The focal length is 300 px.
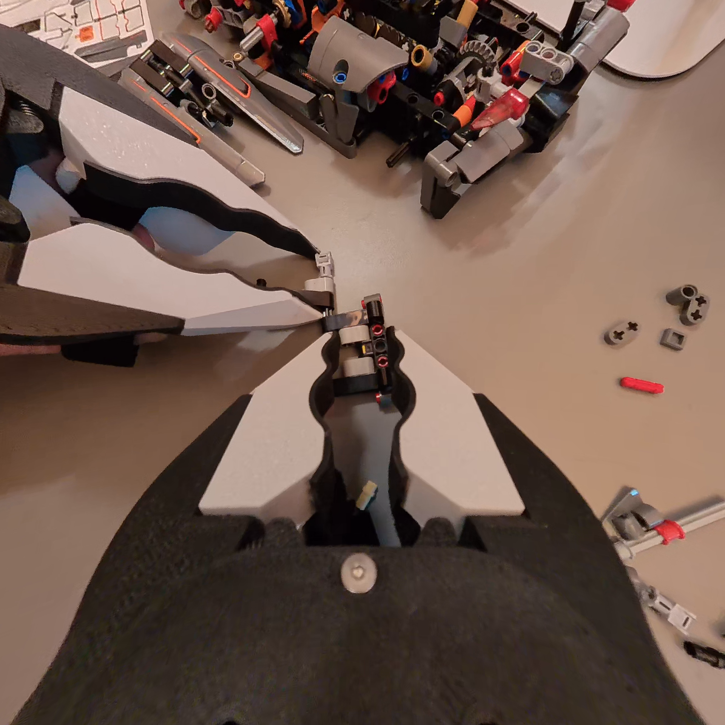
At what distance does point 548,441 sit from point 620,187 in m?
0.140

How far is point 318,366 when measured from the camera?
106 millimetres

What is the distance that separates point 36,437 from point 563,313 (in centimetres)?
28.0

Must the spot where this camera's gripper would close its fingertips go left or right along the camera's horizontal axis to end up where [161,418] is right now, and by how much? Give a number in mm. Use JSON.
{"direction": "left", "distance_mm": 105}

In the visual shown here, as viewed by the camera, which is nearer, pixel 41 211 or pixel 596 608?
pixel 596 608

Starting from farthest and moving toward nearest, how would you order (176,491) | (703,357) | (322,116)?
(322,116) > (703,357) > (176,491)

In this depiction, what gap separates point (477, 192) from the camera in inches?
6.61

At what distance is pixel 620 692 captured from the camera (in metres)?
0.038

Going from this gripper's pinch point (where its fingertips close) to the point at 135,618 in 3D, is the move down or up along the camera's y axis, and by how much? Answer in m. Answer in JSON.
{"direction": "down", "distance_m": 0.055}

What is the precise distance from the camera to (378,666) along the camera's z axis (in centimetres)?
4.0

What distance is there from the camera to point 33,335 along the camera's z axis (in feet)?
0.272

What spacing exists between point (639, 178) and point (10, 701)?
0.392m

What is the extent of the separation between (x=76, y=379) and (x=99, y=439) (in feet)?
0.124

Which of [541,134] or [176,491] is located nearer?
[176,491]

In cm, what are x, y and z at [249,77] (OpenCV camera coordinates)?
(-7.1, -17.8, 19.0)

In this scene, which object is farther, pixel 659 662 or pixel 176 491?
pixel 176 491

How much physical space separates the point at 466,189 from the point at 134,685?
0.207 meters

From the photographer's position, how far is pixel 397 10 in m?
0.154

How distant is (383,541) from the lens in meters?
0.137

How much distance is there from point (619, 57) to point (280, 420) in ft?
0.876

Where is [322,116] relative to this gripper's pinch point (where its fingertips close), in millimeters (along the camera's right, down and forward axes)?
(-24, -130, 26)

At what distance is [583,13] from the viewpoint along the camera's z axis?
145 millimetres

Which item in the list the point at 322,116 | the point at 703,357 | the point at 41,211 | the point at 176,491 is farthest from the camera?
the point at 322,116

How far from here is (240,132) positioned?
7.56 inches

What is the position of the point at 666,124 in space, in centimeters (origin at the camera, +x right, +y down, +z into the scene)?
(16.5, -12.9, 16.5)

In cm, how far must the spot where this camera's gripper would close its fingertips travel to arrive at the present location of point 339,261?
4.6

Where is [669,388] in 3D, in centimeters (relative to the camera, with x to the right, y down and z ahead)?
(13.9, 1.2, 13.8)
